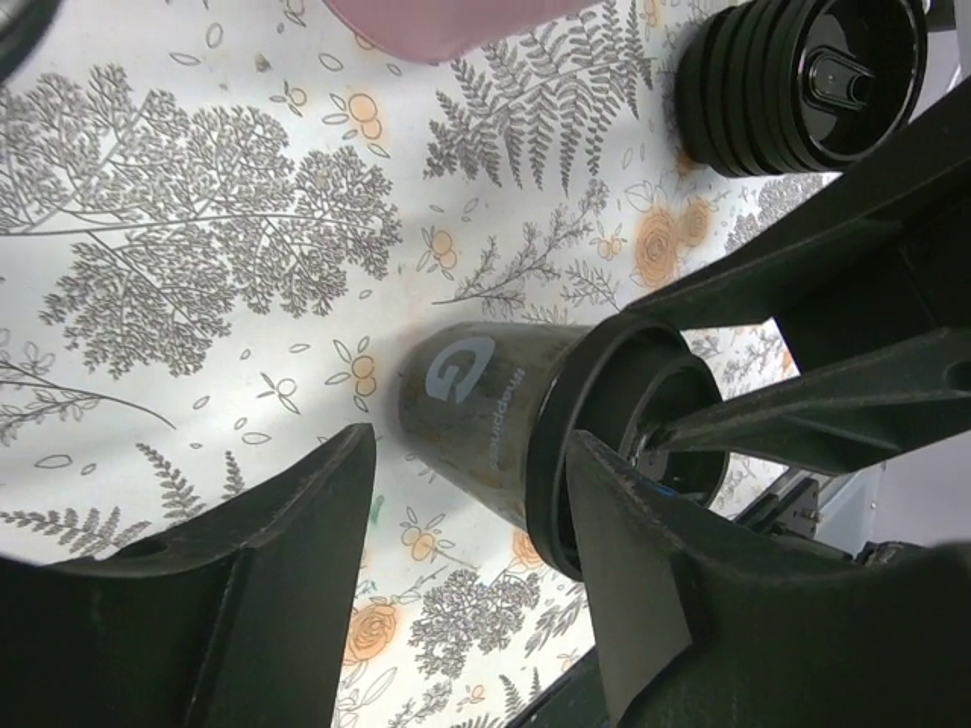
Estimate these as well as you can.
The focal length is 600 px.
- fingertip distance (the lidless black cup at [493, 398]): 4 cm
